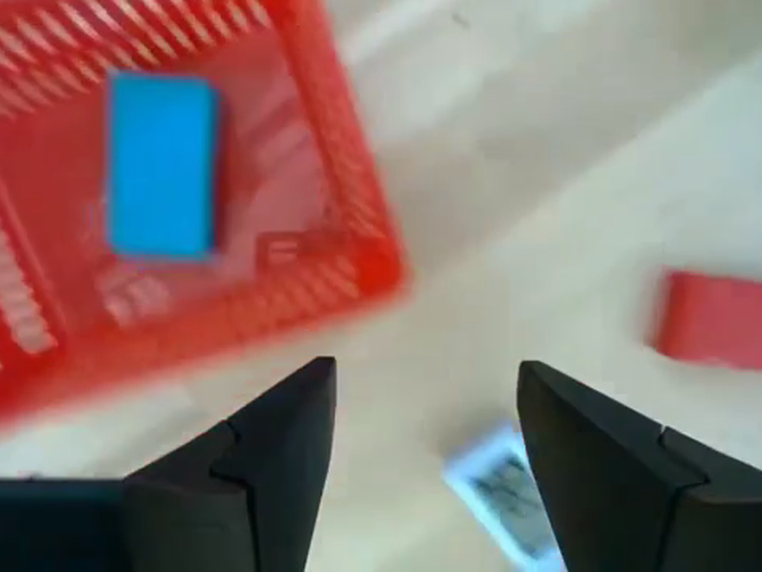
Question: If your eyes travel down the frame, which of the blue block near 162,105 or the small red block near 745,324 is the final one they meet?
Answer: the small red block

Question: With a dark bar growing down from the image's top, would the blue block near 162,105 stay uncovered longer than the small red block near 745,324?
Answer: no

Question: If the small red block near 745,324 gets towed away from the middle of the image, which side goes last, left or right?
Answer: left

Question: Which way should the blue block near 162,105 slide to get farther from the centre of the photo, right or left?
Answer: left

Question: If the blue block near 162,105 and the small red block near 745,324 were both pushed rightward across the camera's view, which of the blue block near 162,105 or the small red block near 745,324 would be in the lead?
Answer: the small red block

